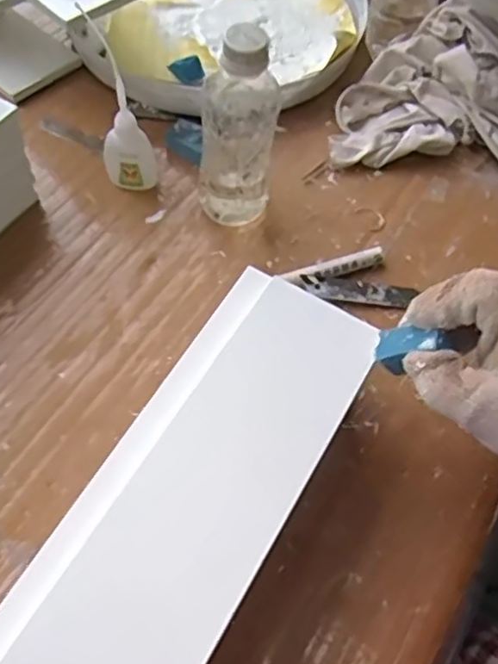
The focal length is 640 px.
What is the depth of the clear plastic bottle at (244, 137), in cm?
47.8
